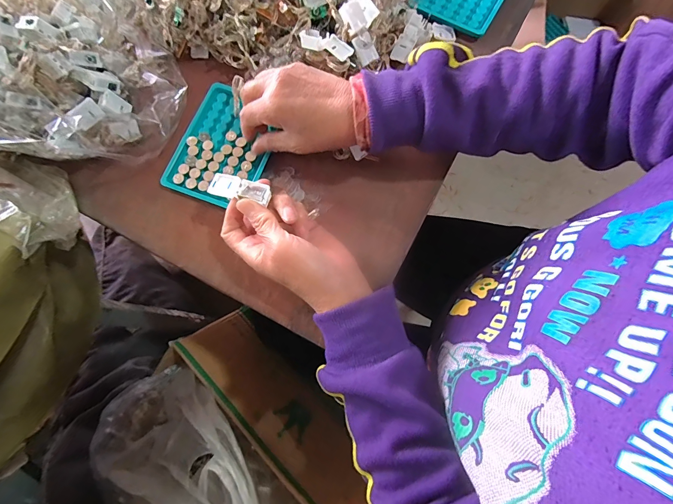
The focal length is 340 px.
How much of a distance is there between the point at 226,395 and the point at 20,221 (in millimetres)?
351

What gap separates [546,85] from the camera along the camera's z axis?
0.855 ft

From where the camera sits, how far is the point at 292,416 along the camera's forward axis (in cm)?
55.5

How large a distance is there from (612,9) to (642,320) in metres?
1.492

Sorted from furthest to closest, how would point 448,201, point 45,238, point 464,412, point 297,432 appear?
point 448,201 → point 297,432 → point 45,238 → point 464,412

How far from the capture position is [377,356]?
0.876ft

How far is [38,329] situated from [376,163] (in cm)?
41.0

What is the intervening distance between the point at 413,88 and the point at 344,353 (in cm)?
22.1

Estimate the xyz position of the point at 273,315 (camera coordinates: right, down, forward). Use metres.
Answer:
(-0.059, 0.059, 0.319)

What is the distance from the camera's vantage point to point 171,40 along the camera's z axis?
1.251 ft

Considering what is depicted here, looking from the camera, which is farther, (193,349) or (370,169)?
(193,349)

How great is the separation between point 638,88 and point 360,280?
0.235 meters

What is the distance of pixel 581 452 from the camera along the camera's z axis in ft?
0.514

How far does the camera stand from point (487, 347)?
27.2cm

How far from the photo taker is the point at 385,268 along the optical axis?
328mm

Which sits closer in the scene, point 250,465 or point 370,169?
point 370,169

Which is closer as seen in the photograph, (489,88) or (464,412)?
(464,412)

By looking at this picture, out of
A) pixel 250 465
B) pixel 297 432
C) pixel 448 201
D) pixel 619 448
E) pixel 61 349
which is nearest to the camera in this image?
pixel 619 448

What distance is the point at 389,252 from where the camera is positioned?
0.334m

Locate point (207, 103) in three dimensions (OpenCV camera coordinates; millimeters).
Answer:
(-143, -165, 378)

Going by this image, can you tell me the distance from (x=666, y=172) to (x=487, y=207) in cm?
93.8

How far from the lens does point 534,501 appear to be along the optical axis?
0.570ft

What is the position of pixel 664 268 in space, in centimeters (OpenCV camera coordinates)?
(16.9, 0.9, 17.6)
